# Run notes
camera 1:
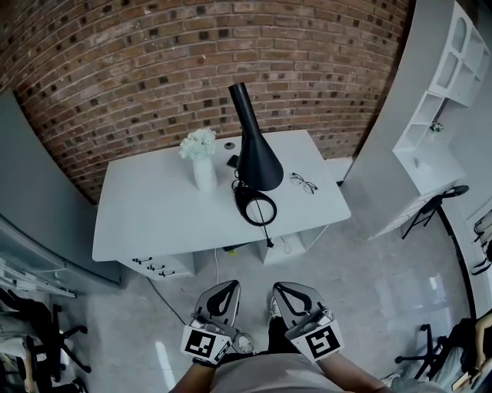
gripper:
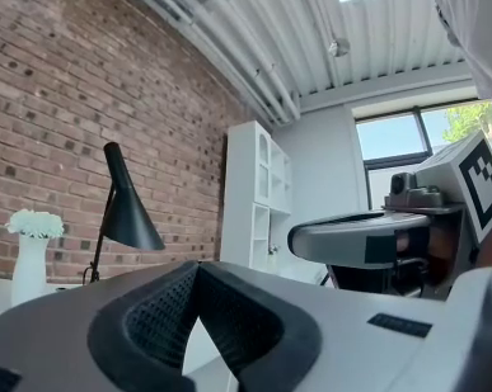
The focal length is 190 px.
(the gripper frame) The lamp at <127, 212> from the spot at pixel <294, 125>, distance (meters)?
2.85

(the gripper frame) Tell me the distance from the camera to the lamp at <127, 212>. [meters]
0.36

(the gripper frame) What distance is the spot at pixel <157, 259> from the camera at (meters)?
1.00

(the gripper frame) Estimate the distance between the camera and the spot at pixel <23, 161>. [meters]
0.40

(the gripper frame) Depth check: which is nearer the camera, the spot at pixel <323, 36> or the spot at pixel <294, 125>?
spot at pixel <323, 36>

